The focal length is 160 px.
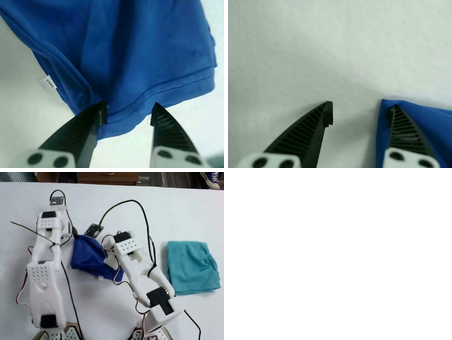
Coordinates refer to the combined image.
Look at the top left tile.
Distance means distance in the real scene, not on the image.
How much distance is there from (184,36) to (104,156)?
156 mm

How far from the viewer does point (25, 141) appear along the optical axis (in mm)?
178

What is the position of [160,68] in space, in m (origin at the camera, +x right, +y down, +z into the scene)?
(0.043, -0.015, 0.149)

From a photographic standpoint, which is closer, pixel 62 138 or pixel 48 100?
pixel 62 138

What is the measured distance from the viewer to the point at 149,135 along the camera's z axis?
0.589ft

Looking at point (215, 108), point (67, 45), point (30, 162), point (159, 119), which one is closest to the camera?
point (30, 162)

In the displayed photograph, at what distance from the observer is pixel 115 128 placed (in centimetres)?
15.6

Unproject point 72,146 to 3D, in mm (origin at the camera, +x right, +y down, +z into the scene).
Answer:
(-22, 33, 83)

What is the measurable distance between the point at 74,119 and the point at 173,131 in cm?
6.3

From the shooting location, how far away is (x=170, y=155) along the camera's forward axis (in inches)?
2.92

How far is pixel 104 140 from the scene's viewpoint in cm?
18.1

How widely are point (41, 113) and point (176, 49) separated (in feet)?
0.489

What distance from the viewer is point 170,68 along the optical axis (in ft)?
0.490

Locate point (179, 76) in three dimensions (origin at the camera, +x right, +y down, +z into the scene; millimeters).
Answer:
(61, -8, 149)

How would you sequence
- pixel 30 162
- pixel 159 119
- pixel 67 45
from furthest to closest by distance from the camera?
pixel 67 45 → pixel 159 119 → pixel 30 162

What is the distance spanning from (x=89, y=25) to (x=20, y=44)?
0.213 feet

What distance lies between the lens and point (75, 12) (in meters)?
0.128

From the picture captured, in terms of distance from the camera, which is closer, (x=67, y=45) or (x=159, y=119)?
(x=159, y=119)

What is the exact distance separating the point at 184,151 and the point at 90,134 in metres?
0.053

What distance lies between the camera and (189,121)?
0.174m

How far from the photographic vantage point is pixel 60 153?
0.074 m

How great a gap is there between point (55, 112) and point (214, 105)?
169mm

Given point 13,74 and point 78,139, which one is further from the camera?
point 13,74
